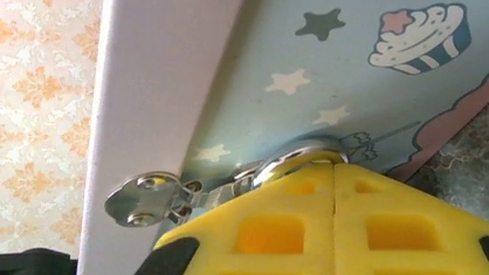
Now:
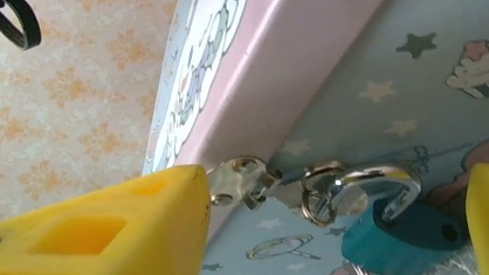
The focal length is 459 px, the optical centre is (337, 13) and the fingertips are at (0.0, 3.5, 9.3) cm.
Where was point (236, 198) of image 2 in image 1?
[158, 215]
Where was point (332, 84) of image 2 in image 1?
[230, 86]
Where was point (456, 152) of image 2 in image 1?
[404, 133]
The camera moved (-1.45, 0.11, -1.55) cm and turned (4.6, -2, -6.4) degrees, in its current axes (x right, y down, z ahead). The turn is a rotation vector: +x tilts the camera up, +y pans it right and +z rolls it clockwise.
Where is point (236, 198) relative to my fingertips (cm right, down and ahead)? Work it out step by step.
In image 1: (158, 215)
Lens distortion: small
With the camera's turn undone = (158, 215) rotated by (-4.6, 2, 6.4) degrees = (146, 236)
Shift in x = 146 − 236 = -90 px
Pixels from centre = 146 − 337 = -191 px
Depth = (focal length × move right − pixels from centre × move ahead) ÷ shift = (459 × (-1.45) − (-191) × (-1.55)) ÷ (-90) = (-665.55 − 296.05) ÷ (-90) = -961.6 ÷ (-90) = 10.7 cm
Right of the camera = (x − centre x) × depth ÷ focal length = (236 − 337) × 10.7 ÷ 459 = -2.4 cm
Down from the camera = (y − centre y) × depth ÷ focal length = (198 − 13) × 10.7 ÷ 459 = 4.3 cm
From the fingertips = (right, down, depth) − fingertips = (-2.4, 4.3, 10.7) − (0.0, 3.5, 9.3) = (-2.4, 0.8, 1.4) cm
Between the fingers? maybe
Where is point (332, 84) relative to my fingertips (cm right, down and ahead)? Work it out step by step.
In image 1: (230, 86)
Lens distortion: small
With the camera's turn undone = (230, 86) rotated by (-4.6, 2, 6.4) degrees = (236, 112)
Shift in x = 236 − 332 = -96 px
Pixels from centre = 236 − 337 = -101 px
Depth = (focal length × move right − pixels from centre × move ahead) ÷ shift = (459 × (-1.45) − (-101) × (-1.55)) ÷ (-96) = (-665.55 − 156.55) ÷ (-96) = -822.1 ÷ (-96) = 8.6 cm
Right of the camera = (x − centre x) × depth ÷ focal length = (332 − 337) × 8.6 ÷ 459 = -0.1 cm
Down from the camera = (y − centre y) × depth ÷ focal length = (84 − 13) × 8.6 ÷ 459 = 1.3 cm
From the fingertips = (right, down, depth) − fingertips = (-0.1, 1.3, 8.6) − (0.0, 3.5, 9.3) = (-0.1, -2.2, -0.7) cm
Between the fingers? no
